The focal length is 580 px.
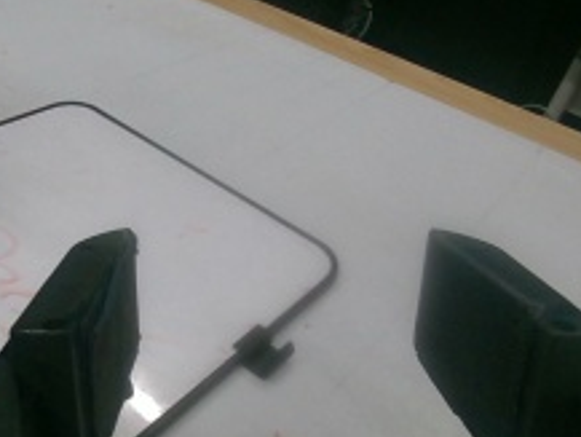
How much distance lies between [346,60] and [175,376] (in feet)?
1.254

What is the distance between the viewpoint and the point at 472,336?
0.295ft

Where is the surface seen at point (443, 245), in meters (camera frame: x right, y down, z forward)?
(0.025, 0.005, 0.099)

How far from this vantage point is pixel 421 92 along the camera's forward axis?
501 millimetres

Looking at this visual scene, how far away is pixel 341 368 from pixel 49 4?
400mm

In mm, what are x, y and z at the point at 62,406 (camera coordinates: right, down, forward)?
(-28, 23, 67)

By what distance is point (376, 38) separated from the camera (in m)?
2.054

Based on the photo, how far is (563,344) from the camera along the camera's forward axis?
0.074 metres

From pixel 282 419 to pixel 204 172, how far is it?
154mm

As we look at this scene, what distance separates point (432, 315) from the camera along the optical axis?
101mm

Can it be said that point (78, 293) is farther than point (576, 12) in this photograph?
No

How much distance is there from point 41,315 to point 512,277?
65mm

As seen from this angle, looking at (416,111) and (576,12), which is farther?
(576,12)

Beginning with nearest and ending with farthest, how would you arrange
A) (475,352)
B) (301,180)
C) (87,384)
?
(87,384)
(475,352)
(301,180)

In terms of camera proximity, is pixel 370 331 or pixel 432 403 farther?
pixel 370 331

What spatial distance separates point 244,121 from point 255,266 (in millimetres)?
138

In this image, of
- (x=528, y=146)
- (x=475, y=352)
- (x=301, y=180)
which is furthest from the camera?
(x=528, y=146)

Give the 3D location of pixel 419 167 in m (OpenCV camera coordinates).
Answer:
(0.078, -0.031, 0.371)

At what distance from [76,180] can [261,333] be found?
0.132m

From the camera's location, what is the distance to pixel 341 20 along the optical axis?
2.025 meters

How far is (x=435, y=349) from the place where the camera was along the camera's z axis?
10.0 cm

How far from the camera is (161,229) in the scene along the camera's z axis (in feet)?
0.897

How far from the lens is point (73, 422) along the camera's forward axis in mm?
68
